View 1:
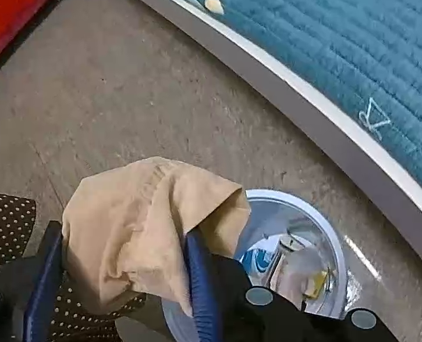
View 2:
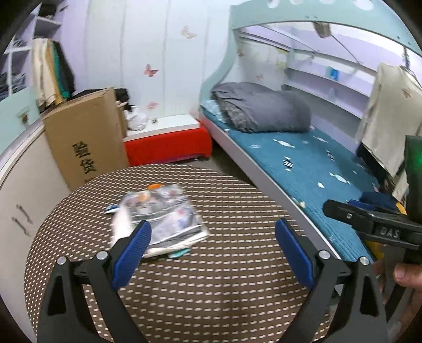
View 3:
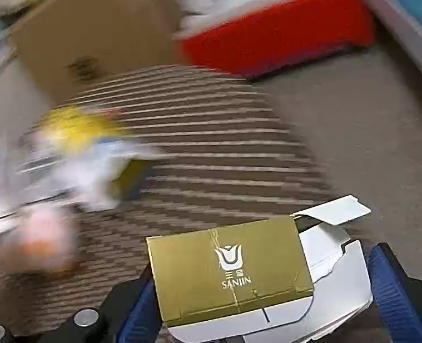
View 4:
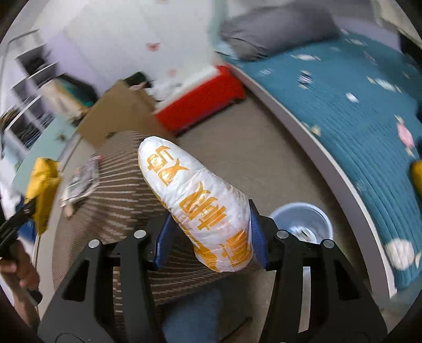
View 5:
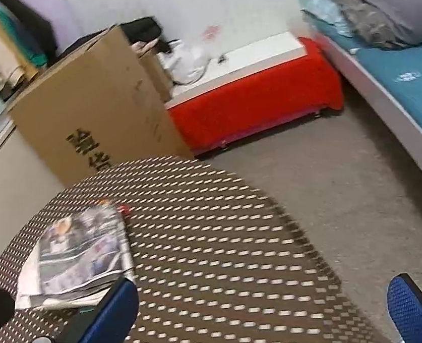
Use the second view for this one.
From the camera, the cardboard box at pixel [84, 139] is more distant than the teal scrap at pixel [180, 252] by 476 mm.
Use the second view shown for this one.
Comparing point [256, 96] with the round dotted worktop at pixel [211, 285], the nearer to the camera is the round dotted worktop at pixel [211, 285].
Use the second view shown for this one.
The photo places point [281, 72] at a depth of 1640 mm.
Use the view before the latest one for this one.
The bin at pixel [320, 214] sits 422 mm from the camera.
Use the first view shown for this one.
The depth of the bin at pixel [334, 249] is 415 mm.
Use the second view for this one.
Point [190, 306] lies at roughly 155 mm from the camera.
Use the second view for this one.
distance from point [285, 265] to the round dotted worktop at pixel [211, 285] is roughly 115 mm
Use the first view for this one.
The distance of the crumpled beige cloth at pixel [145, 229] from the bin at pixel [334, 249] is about 360 mm.
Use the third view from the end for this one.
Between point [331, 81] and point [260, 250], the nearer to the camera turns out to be point [260, 250].
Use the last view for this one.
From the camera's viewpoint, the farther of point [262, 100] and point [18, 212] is point [262, 100].
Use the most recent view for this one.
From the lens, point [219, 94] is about 1357 mm away.
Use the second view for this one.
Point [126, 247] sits 73 mm from the camera.
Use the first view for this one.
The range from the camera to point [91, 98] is 1002 mm.
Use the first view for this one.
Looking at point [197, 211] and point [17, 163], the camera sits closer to point [197, 211].
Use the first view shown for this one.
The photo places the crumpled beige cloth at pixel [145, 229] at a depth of 109 mm.
